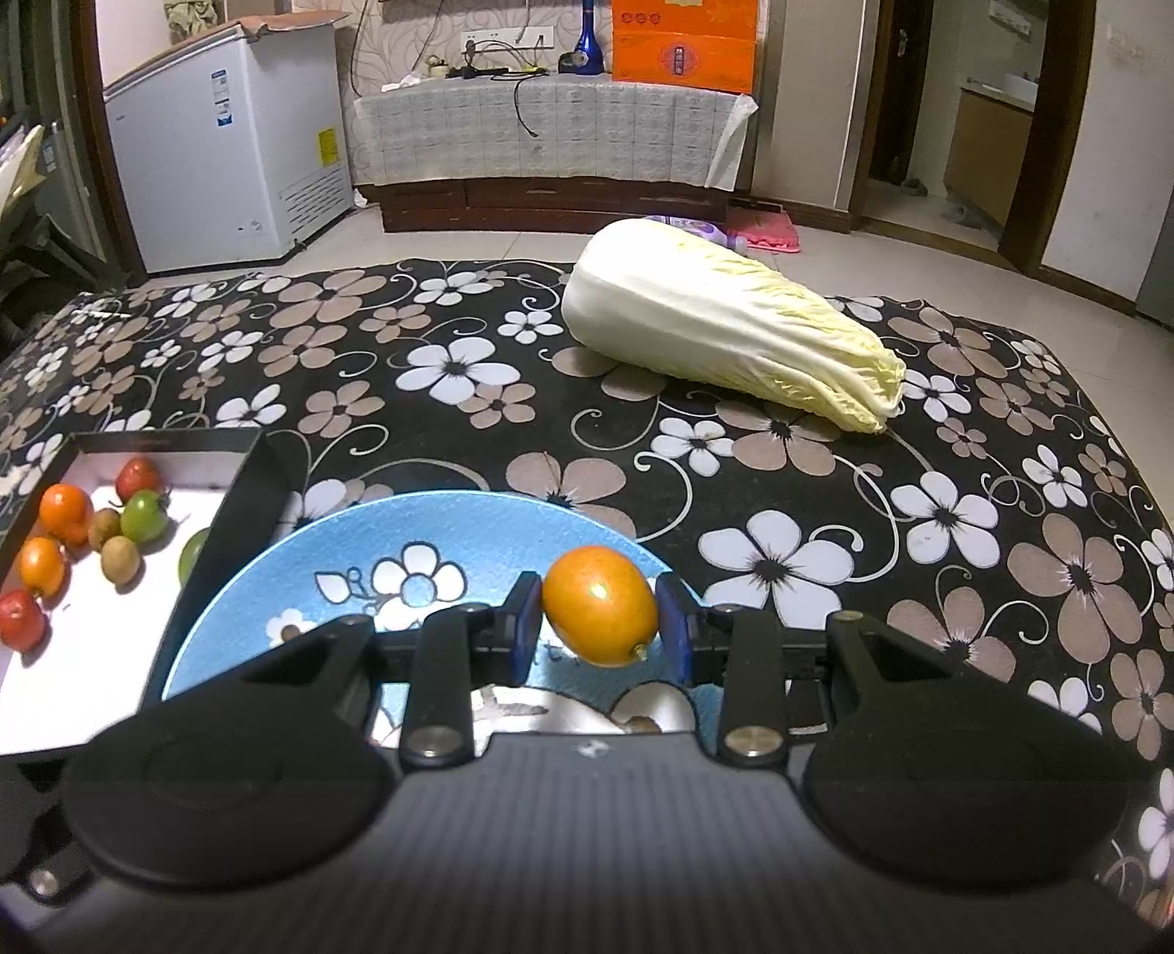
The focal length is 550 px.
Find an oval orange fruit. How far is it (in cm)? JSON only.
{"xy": [599, 617], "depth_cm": 12.8}
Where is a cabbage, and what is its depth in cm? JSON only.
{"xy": [727, 331], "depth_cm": 27.7}
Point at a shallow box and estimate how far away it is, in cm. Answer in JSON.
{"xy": [243, 470], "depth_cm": 20.7}
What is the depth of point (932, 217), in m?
2.10
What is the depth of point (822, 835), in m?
0.04
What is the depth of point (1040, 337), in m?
1.40
